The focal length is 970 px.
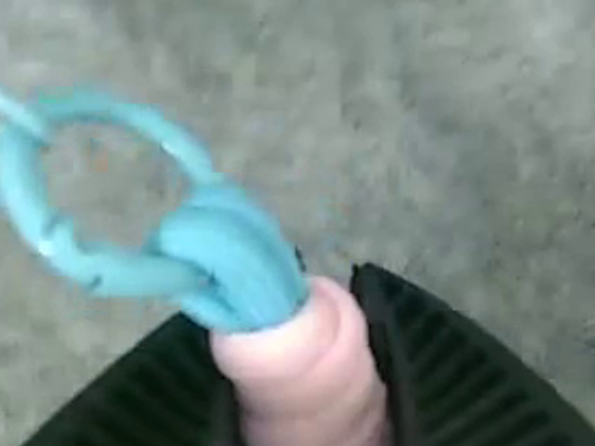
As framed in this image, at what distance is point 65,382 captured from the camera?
0.180 metres

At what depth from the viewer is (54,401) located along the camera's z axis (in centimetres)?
18.1

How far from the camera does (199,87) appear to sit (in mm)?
172

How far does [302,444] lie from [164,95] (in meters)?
0.077

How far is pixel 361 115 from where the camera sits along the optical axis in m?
0.175

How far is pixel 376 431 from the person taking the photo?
12.0cm

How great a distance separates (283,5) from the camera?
0.560 ft

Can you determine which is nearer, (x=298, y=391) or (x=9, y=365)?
(x=298, y=391)

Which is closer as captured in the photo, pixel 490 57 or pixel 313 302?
pixel 313 302

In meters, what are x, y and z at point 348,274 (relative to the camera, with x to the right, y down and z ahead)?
(0.009, 0.010, 0.180)

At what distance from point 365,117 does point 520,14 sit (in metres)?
0.035

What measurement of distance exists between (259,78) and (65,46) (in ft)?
0.108

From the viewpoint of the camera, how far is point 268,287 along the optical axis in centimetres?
11.1

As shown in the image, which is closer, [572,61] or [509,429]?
[509,429]

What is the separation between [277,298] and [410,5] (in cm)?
8.0

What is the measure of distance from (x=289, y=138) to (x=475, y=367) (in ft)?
0.244

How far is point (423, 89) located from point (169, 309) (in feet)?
0.198

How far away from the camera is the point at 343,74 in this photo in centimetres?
17.4

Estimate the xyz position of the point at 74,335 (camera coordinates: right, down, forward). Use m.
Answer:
(-0.039, 0.019, 0.179)

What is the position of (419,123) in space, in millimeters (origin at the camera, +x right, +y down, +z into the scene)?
(22, -18, 176)

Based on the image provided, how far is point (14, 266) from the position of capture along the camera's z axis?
0.176 meters
